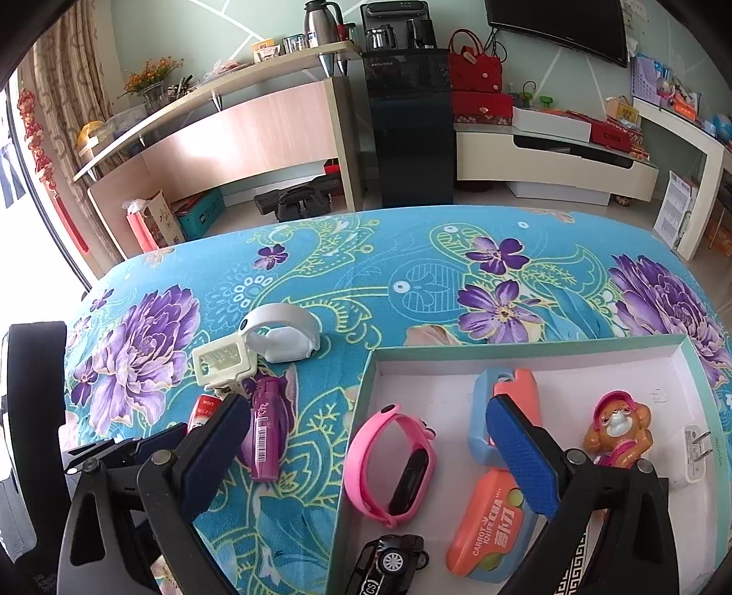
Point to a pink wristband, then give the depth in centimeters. (391, 466), 15.1 cm
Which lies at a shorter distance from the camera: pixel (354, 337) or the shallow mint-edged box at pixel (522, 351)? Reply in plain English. The shallow mint-edged box at pixel (522, 351) is closer to the camera.
